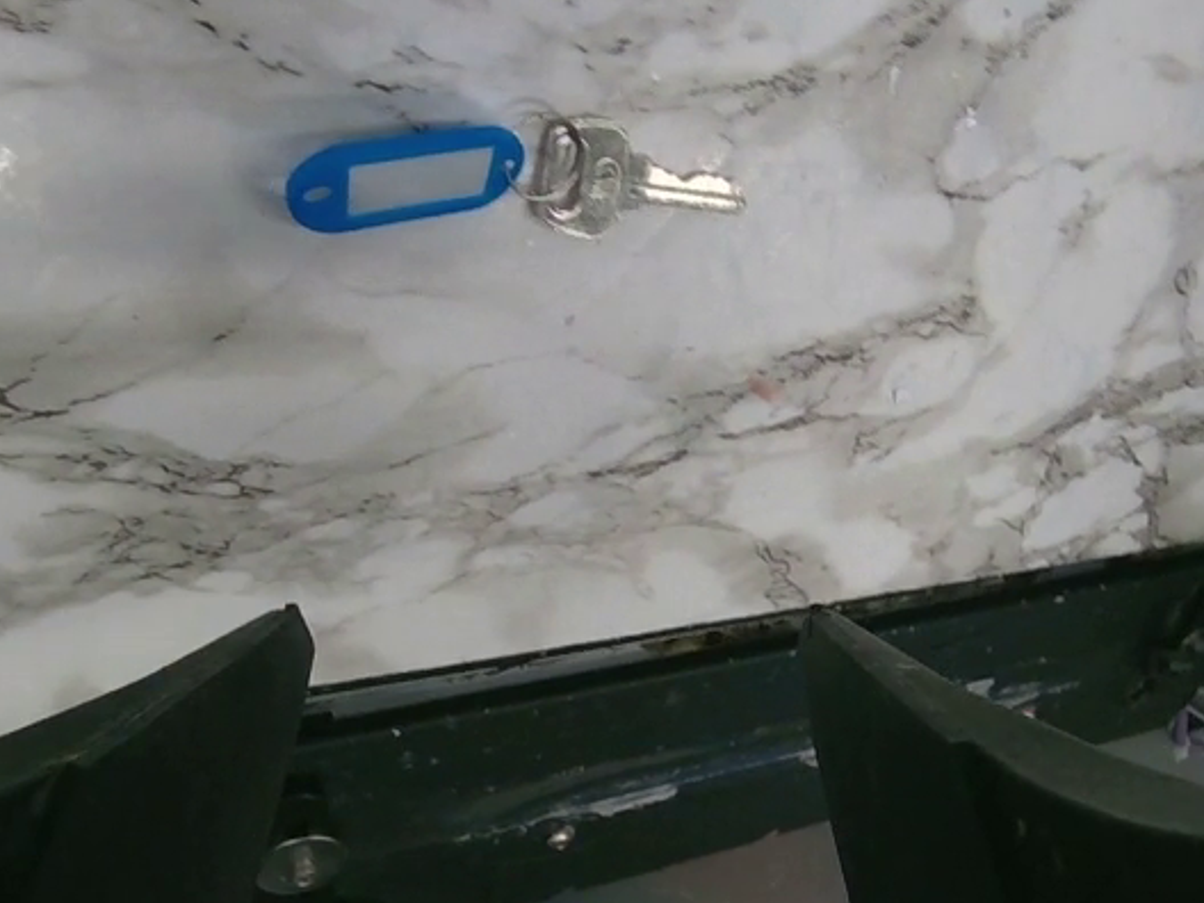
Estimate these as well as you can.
(1) Sweeping across the picture rightward, which of the key at <591, 176> or the blue tag at <393, 179> gets touched first?
Solution: the blue tag
(2) If the key at <591, 176> tows the blue tag at <393, 179> behind it, which way is the pair heading in the image, right or left?
Solution: right
